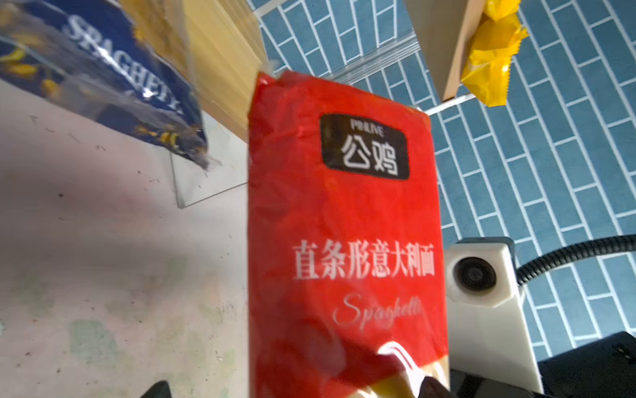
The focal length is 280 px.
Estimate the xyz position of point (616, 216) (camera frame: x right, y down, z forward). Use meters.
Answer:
(0.544, 0.034, 0.568)

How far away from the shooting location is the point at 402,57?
2.405ft

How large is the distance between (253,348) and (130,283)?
24.4 centimetres

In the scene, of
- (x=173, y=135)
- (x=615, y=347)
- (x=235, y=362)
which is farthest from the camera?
(x=235, y=362)

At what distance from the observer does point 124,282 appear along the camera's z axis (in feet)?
0.819

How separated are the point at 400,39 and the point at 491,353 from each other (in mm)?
698

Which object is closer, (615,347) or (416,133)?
(416,133)

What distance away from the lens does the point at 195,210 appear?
38.7 cm

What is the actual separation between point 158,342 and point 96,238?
114 millimetres

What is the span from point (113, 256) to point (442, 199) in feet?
2.056

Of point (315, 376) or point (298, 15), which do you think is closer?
point (315, 376)

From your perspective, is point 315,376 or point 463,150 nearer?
point 315,376

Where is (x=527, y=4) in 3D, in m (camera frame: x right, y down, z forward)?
(0.431, -0.374, 0.677)

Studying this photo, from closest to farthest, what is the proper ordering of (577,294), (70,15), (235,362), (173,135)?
(70,15) → (173,135) → (235,362) → (577,294)

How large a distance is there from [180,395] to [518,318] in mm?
305

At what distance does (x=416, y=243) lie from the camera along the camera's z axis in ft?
0.356

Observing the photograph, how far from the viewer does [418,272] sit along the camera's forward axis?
0.106 metres

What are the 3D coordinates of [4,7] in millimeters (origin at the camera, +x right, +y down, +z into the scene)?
(-76, -43, 66)

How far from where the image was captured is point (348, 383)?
0.081m

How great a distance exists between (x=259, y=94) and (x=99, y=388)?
0.839ft

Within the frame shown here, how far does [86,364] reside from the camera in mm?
195

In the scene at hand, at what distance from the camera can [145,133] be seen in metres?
0.109

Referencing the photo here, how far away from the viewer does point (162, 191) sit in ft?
1.112
